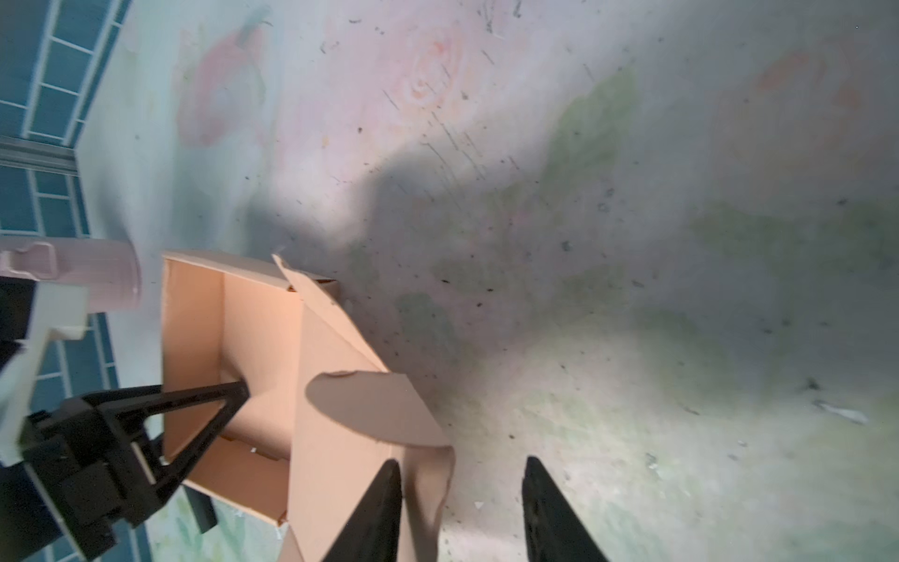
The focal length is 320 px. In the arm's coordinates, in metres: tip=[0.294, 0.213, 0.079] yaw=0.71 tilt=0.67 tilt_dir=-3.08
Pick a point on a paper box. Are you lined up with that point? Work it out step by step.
Paper box: at (257, 324)
Where the gripper would land if lowered straight down: (456, 472)
Error right in the image: about -0.196 m
Error up in the image: about 0.016 m
Image right, in the arm's axes = (cos(yaw), sin(yaw)) = (cos(0.71), sin(0.71)) = (0.758, 0.652)
Image up, in the arm's axes = (-sin(yaw), cos(yaw)) = (-0.652, 0.758)
Move = error right * image right + error up * image up = -0.196 * (0.758, 0.652) + 0.016 * (-0.652, 0.758) = (-0.159, -0.116) m
Goal = tip + move = (0.294, 0.213) + (-0.159, -0.116) = (0.135, 0.097) m
Length of the move = sqrt((-0.159)^2 + (-0.116)^2) = 0.197 m
Lined up (within 0.02 m)? 0.197 >= 0.02, so no
